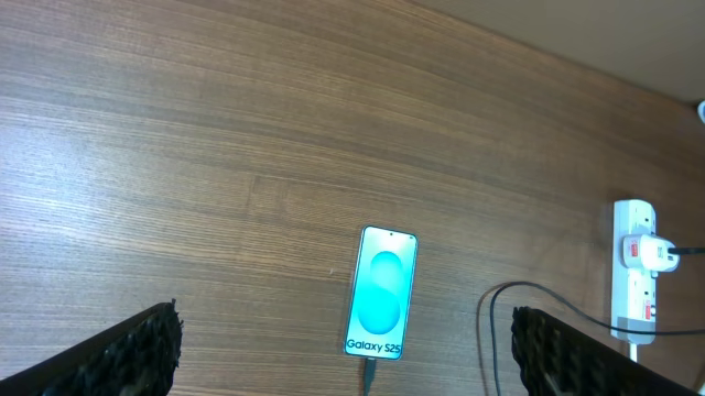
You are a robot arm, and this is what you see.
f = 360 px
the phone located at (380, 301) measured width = 7.0 centimeters
